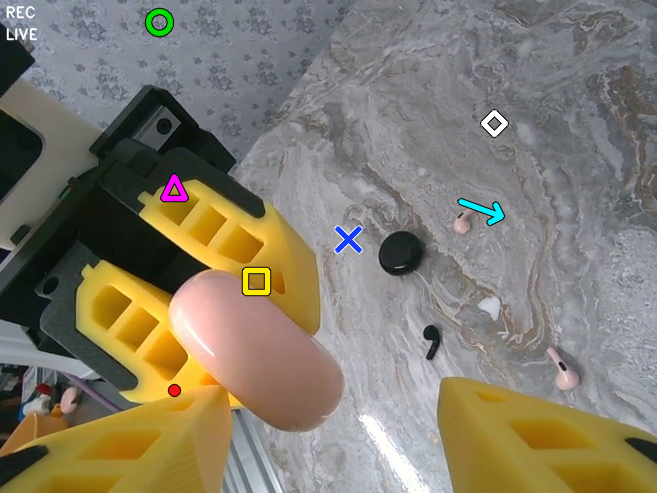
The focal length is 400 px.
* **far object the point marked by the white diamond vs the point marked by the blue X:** the point marked by the blue X
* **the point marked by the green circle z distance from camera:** 0.61 m
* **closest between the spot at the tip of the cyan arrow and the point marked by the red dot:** the point marked by the red dot
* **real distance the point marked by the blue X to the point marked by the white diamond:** 0.21 m
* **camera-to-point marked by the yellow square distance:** 0.11 m
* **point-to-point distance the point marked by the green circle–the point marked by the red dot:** 0.67 m
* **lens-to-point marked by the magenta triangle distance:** 0.12 m
